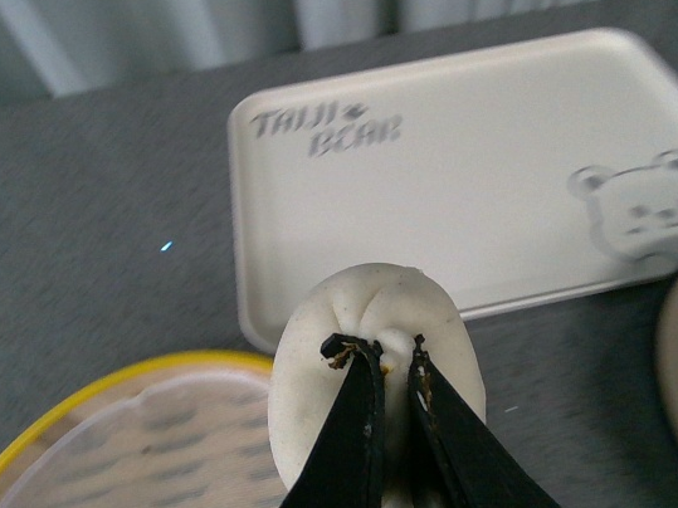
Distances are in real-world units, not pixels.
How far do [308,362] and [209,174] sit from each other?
14.08 inches

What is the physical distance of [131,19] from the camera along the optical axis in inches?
18.35

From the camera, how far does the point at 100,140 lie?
48.3 centimetres

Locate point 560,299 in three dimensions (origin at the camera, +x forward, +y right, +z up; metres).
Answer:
(0.327, 0.145, -0.030)

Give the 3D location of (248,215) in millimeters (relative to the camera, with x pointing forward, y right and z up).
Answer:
(399, -72, 30)

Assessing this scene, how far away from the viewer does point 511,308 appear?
0.328 metres

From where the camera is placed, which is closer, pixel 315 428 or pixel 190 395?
pixel 315 428

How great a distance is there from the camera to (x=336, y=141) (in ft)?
1.462

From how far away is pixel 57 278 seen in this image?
38.4 cm

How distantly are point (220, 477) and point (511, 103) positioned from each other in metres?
0.393

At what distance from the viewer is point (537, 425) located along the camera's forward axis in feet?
0.922

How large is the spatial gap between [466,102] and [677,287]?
0.255 metres

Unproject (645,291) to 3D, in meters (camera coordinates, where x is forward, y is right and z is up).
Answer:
(0.325, 0.201, -0.024)

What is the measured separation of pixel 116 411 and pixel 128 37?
36.9cm

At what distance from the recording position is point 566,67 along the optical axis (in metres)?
0.480

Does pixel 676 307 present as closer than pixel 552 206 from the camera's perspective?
Yes

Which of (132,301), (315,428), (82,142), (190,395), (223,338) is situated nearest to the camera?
(315,428)

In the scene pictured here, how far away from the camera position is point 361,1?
47.9cm

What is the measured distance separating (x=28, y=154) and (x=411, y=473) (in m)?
0.528

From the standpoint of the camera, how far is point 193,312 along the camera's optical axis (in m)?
0.350

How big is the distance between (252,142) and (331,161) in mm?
82

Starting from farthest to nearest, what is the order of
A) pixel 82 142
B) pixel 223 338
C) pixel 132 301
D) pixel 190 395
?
1. pixel 82 142
2. pixel 132 301
3. pixel 223 338
4. pixel 190 395

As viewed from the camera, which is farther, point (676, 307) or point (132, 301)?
point (132, 301)
